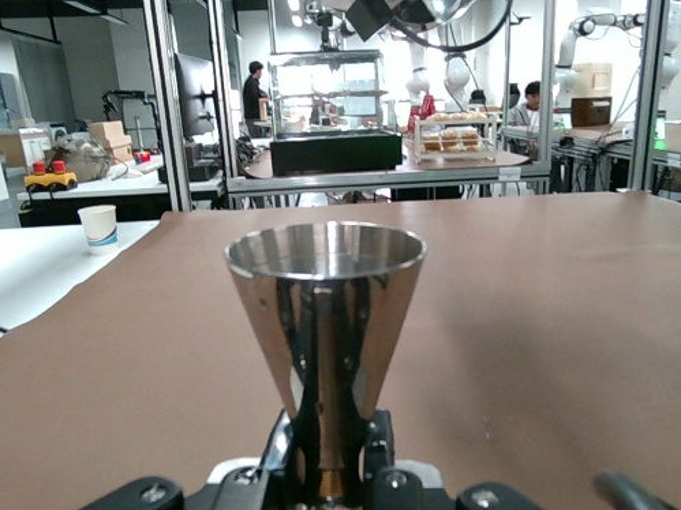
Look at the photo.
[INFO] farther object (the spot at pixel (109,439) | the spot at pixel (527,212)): The spot at pixel (527,212)
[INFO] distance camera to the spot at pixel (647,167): 130 centimetres
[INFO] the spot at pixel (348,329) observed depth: 11 centimetres
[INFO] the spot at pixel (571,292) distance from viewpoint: 68 centimetres
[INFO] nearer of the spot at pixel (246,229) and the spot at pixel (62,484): The spot at pixel (62,484)
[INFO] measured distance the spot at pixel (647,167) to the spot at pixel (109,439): 135 centimetres
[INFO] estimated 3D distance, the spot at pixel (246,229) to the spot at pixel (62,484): 77 centimetres
